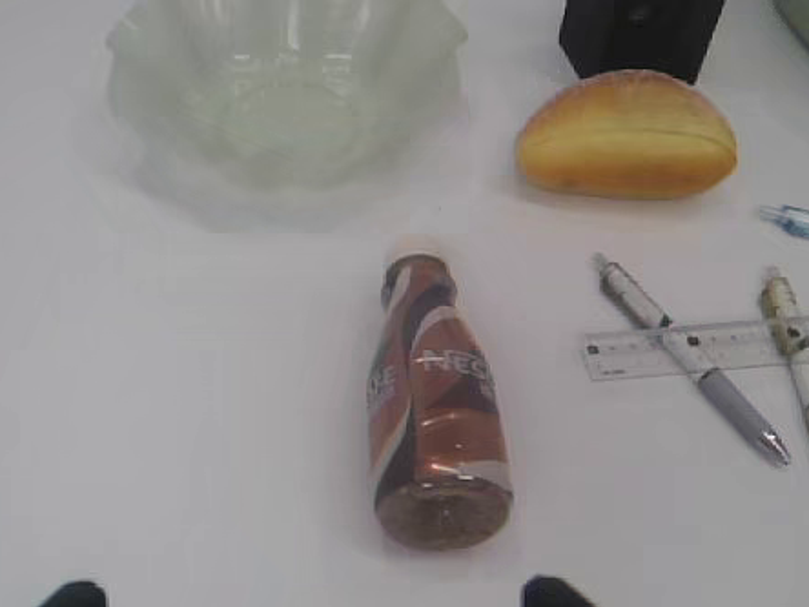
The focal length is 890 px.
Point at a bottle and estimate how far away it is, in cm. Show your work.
Position in the image: (436, 436)
Edge pixels: (368, 397), (493, 388)
Span in pixels = √((493 − 368)² + (397 − 388)²) = 125 px
Physical span ≈ 5.4 cm
Depth = focal length × physical span / span in pixels = 890 × 5.4 / 125 = 38.4 cm
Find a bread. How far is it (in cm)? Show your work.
Position in the image: (627, 132)
Edge pixels: (627, 72), (627, 197)
Span in pixels = 197 − 72 = 125 px
Physical span ≈ 6.7 cm
Depth = focal length × physical span / span in pixels = 890 × 6.7 / 125 = 47.7 cm
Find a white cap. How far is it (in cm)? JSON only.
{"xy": [412, 245], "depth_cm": 45.5}
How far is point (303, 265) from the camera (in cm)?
50.3
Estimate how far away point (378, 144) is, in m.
0.56
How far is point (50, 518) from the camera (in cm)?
40.6
